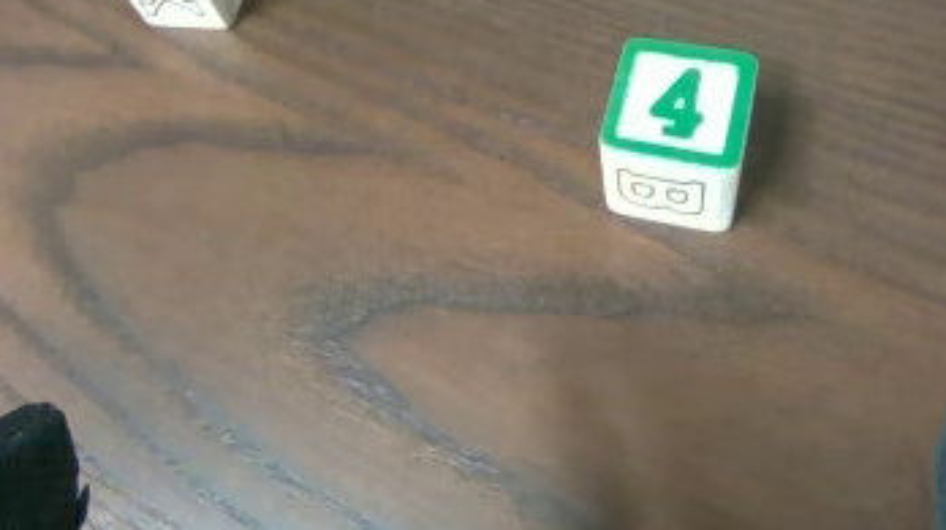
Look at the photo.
[request] How far does the arm still need to advance before the fingertips are even with the block at (678,115) in centimetres? Digits only.
[reply] 10
[request] Is the block at (678,115) right of the gripper or left of it?
[reply] right
